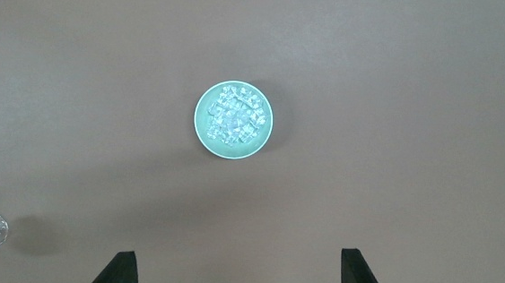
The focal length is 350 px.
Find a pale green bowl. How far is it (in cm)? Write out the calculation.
Pixel: (240, 150)
Opposite edges: (206, 92), (261, 147)
Span in the image = sqrt((261 - 206)**2 + (147 - 92)**2) = 78 px
Actual span ~ 13.5 cm
Distance from the camera = focal length * actual span / span in the image = 350 * 13.5 / 78 = 60.6 cm
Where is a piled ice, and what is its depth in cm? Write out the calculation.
Pixel: (239, 117)
Opposite edges: (221, 139), (252, 91)
Span in the image = sqrt((252 - 221)**2 + (139 - 91)**2) = 57 px
Actual span ~ 10.3 cm
Distance from the camera = focal length * actual span / span in the image = 350 * 10.3 / 57 = 63.2 cm
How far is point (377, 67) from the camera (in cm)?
63.2
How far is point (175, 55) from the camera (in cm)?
63.3
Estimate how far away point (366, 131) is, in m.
0.646
